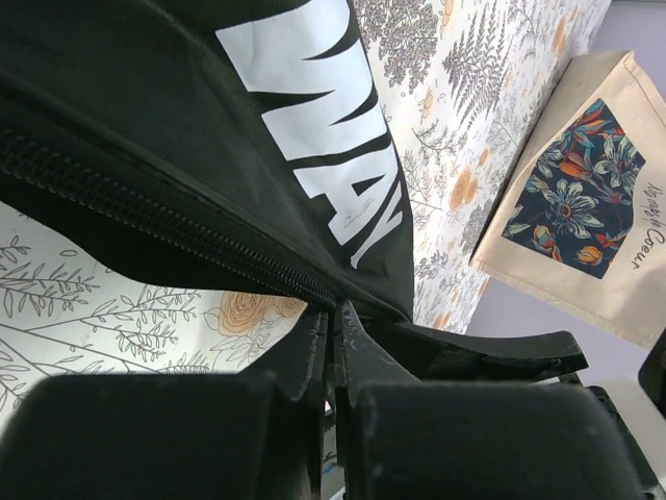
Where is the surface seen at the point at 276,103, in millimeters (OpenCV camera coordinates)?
(-19, -49, 133)

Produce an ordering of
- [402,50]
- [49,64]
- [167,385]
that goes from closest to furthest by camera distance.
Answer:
[167,385] < [49,64] < [402,50]

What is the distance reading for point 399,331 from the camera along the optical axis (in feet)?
0.650

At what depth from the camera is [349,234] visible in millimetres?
175

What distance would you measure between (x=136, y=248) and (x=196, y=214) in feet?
0.166

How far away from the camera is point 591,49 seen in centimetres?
75.3

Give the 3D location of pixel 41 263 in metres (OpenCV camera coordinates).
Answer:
(-0.092, 0.003, 0.126)

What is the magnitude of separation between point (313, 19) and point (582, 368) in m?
0.191

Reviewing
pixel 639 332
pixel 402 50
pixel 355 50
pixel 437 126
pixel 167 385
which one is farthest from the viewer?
pixel 639 332

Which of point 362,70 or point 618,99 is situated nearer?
point 362,70

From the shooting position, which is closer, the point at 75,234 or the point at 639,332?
the point at 75,234

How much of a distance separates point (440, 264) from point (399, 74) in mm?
268

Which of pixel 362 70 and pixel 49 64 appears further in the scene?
pixel 362 70

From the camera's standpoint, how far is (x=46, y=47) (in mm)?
96

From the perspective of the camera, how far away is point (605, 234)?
0.518m

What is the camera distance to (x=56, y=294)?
13.4 cm

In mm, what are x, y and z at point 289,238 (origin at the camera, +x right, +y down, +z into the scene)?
(-15, -5, 140)

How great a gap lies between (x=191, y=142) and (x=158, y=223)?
0.034 meters

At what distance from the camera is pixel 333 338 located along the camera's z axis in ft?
0.349

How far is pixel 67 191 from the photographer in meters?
0.084

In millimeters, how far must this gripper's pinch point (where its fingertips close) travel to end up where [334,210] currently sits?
41

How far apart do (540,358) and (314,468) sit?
0.532 ft

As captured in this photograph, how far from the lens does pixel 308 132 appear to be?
14.2 centimetres

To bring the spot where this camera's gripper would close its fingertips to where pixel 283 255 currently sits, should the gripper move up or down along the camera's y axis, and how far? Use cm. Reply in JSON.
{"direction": "up", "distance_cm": 1.9}

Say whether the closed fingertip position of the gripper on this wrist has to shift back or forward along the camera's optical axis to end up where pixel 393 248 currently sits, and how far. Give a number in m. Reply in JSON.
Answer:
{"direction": "forward", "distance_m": 0.051}

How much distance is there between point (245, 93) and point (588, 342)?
79.6 cm

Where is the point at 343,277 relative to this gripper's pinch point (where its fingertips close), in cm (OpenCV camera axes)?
(0.6, -1.0, 0.7)
